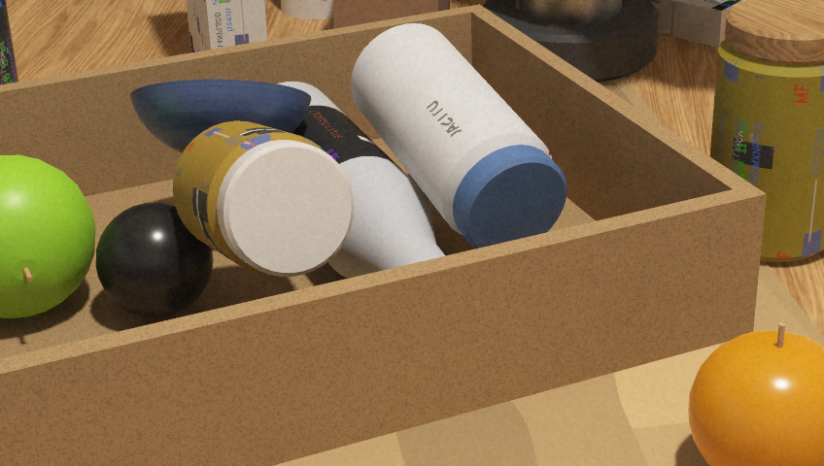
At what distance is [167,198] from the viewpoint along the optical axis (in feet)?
2.767

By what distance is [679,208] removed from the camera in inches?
25.86

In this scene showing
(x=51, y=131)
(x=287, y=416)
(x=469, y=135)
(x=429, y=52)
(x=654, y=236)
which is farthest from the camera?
(x=51, y=131)

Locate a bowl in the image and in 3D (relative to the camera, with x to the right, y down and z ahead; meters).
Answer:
[216, 106], at (-0.096, -0.062, 0.722)

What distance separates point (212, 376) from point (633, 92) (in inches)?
18.63

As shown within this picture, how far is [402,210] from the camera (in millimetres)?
710

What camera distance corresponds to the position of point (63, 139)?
0.829 metres

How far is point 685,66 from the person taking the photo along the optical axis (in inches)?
40.02

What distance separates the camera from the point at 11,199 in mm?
684

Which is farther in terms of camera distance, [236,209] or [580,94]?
[580,94]

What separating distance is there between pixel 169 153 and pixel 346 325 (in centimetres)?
29.2

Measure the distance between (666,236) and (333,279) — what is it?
185 millimetres

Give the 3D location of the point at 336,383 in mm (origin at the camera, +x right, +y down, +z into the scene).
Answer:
(-32, 63, 615)

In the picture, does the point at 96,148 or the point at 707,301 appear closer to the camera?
the point at 707,301

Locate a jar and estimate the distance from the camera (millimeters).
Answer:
(263, 198), 621 millimeters

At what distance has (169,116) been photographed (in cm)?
73.0

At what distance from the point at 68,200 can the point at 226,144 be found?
0.329ft

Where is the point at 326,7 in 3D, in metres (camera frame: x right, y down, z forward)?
(-0.065, -0.173, 1.119)

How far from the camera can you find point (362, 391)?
0.622 metres
